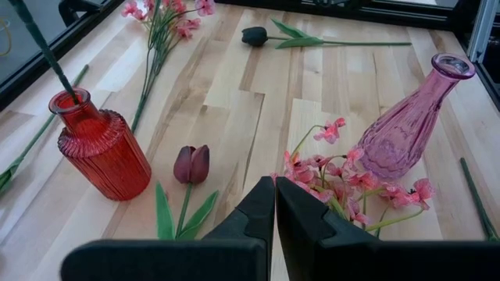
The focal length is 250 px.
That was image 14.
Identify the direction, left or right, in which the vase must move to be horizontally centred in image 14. Right
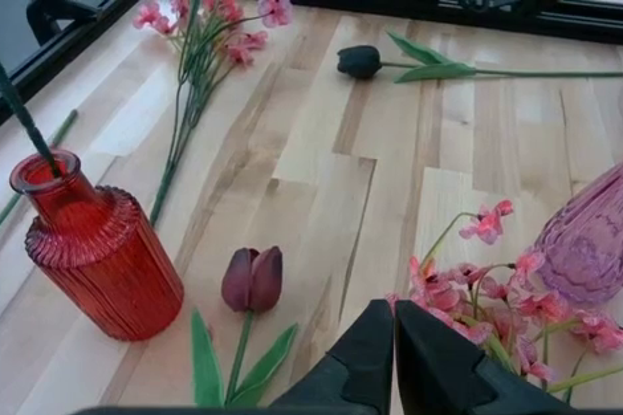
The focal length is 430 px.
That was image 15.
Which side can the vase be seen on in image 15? Left
